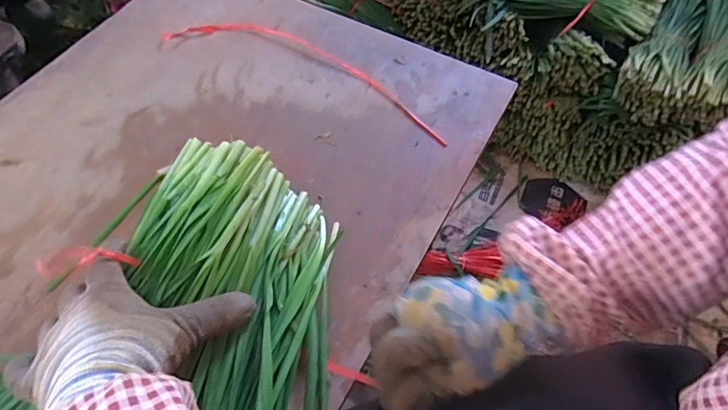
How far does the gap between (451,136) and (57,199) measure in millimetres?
385

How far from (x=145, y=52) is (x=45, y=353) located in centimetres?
36.1

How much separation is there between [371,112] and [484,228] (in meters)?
0.450

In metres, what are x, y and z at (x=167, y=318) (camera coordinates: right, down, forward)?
(-0.125, 0.072, 0.301)

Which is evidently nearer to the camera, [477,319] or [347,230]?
[477,319]

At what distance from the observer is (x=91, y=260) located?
0.321m

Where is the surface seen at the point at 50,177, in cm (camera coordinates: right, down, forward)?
(-30.2, -2.7, 45.7)

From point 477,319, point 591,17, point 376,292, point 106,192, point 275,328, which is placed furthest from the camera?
point 591,17

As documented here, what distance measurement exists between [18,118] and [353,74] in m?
0.354

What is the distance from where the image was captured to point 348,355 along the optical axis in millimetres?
374

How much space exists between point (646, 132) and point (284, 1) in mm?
627

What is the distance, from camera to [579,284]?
297 mm

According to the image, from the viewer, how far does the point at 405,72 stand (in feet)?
1.758

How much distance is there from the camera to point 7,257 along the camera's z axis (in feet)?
1.361

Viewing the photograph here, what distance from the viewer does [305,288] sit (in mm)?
377

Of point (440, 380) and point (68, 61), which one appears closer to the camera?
point (440, 380)

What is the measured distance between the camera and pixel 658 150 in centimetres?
80.1

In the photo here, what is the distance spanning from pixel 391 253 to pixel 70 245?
28.2cm

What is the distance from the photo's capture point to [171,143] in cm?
48.3

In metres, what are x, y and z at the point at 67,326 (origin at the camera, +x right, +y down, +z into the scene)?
(-0.182, 0.075, 0.292)

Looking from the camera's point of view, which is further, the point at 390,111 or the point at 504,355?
the point at 390,111

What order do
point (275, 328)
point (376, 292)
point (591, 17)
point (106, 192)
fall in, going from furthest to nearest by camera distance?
point (591, 17) → point (106, 192) → point (376, 292) → point (275, 328)

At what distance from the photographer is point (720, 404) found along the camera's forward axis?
22.6cm
